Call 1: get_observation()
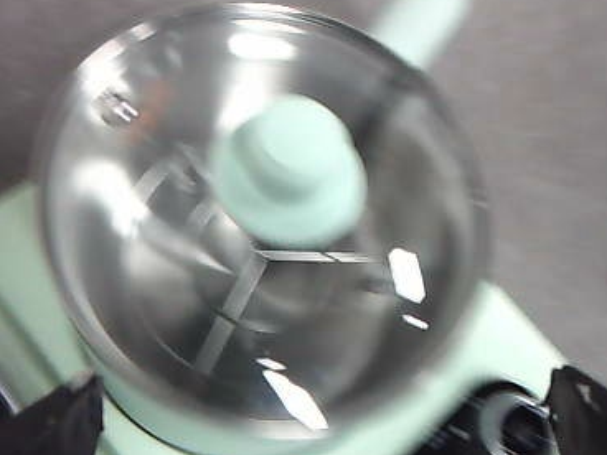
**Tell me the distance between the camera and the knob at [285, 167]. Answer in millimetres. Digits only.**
219

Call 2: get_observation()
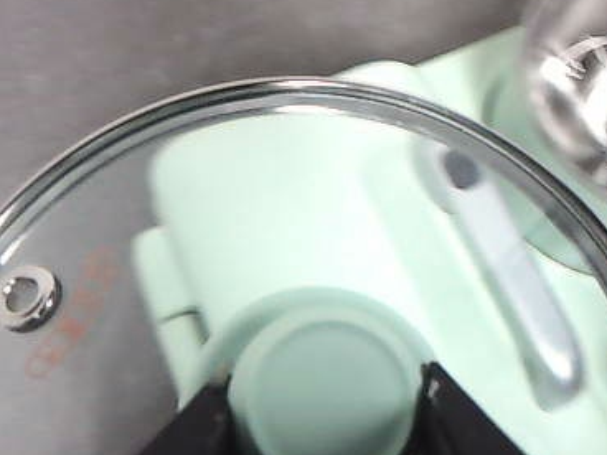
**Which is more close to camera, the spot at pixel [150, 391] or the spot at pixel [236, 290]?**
spot at pixel [236, 290]

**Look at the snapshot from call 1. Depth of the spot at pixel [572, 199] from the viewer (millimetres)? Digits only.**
456

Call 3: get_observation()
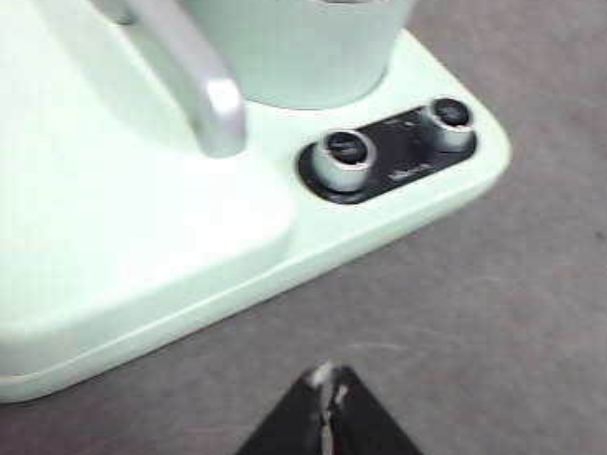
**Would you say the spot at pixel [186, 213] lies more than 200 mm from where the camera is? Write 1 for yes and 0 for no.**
1

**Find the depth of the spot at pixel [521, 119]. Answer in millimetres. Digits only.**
596

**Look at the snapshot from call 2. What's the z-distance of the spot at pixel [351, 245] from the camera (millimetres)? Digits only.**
381

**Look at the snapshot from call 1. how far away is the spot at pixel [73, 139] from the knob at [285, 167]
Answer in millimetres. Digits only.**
78

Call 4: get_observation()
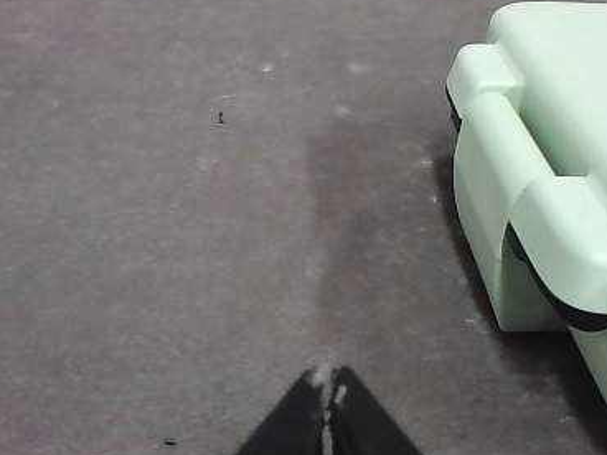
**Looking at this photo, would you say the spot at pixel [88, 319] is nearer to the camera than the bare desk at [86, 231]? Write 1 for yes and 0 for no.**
1

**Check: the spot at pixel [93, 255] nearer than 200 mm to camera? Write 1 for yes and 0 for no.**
0

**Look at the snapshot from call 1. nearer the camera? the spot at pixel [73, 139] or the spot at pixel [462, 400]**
spot at pixel [73, 139]

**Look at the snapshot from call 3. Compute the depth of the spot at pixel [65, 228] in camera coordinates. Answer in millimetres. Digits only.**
331

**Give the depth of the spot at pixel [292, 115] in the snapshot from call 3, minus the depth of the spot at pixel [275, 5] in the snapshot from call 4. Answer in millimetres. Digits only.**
-185

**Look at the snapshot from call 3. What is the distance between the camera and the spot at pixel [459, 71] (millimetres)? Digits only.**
616

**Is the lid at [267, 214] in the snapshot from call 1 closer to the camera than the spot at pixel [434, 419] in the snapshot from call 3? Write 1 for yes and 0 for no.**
1

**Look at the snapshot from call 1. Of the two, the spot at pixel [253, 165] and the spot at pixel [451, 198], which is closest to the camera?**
spot at pixel [253, 165]

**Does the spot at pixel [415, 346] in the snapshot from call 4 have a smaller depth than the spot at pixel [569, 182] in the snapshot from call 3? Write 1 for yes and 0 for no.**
1

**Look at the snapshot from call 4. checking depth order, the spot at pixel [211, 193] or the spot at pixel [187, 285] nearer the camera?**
spot at pixel [187, 285]

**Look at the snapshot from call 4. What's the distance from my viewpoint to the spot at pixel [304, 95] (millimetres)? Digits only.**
490

